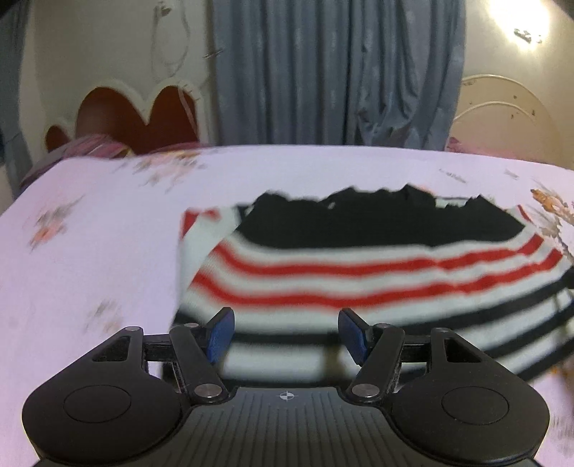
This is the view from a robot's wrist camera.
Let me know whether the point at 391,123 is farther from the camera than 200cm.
No.
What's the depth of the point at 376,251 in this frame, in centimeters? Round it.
About 24cm.
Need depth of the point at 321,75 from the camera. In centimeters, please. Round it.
About 123cm.
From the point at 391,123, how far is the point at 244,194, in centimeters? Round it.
About 129cm.
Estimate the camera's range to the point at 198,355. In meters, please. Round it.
About 0.08m.
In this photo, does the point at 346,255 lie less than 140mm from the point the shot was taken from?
No.
